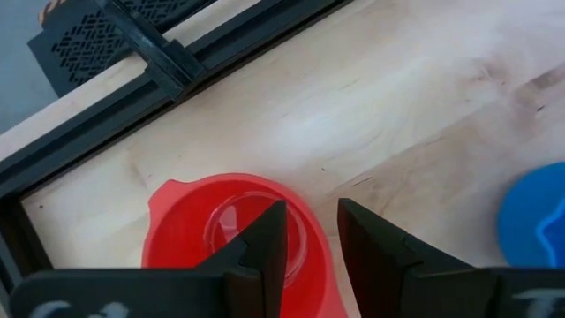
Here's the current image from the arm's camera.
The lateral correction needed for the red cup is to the left.
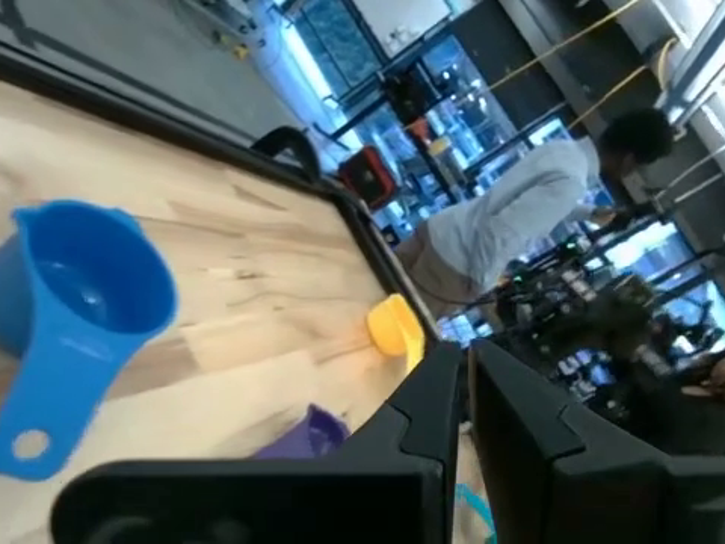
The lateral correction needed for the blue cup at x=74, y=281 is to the left.
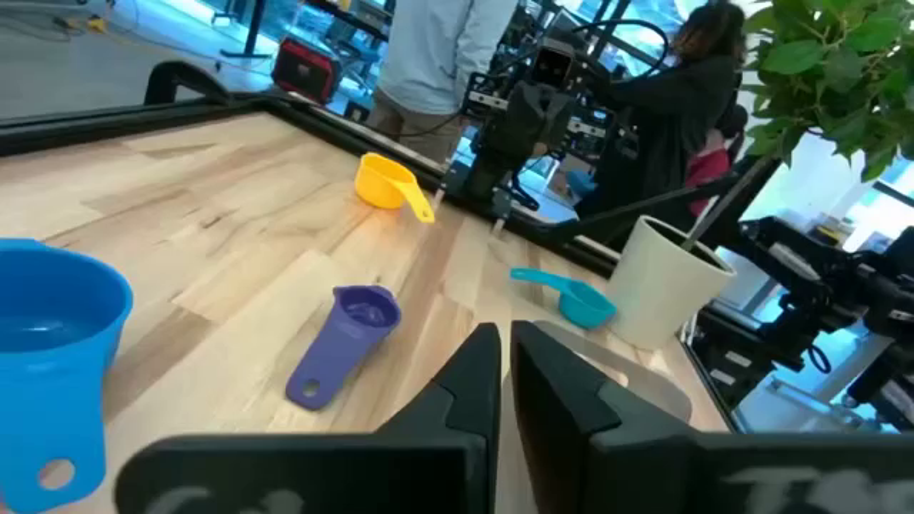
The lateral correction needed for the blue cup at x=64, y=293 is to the left.
